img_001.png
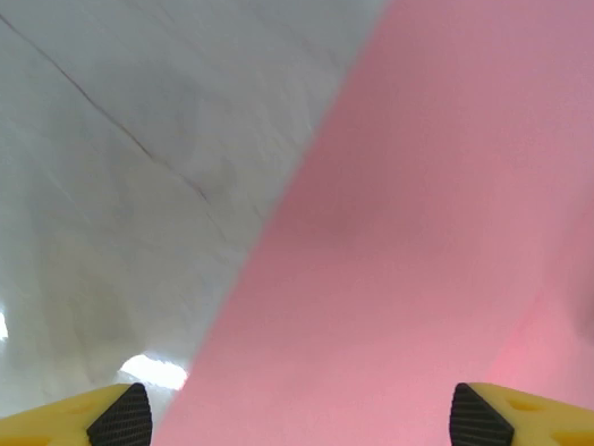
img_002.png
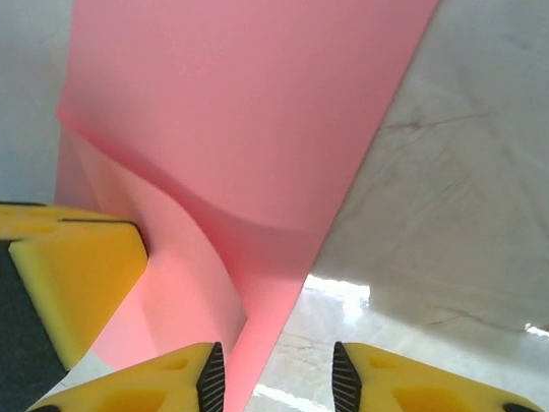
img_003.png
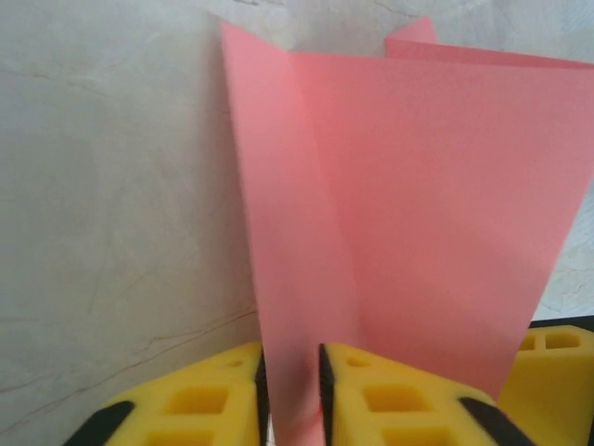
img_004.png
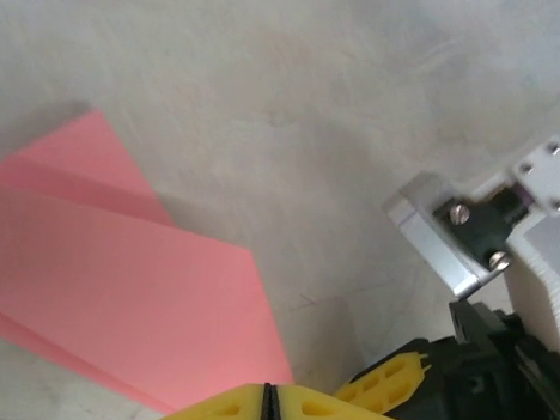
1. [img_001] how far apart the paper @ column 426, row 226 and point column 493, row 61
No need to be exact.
About 5 cm
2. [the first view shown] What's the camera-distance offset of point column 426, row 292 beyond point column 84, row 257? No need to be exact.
About 3 cm
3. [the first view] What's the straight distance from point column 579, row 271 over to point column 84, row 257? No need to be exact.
About 16 cm
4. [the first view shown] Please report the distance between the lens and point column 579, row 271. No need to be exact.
About 15 cm
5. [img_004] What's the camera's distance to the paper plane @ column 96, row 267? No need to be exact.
About 15 cm
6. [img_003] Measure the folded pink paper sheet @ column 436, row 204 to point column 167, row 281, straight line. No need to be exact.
About 8 cm
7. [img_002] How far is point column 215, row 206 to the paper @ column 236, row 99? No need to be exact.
About 3 cm
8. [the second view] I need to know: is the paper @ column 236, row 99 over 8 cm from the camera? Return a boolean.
True
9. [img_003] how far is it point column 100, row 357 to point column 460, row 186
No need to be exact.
About 10 cm
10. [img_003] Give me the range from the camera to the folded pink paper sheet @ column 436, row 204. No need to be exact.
About 10 cm
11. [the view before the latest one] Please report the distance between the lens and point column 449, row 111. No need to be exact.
About 10 cm
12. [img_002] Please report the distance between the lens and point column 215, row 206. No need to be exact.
About 12 cm
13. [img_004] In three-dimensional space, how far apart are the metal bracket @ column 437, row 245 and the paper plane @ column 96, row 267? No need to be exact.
About 11 cm
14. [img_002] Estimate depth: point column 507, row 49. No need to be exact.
About 8 cm
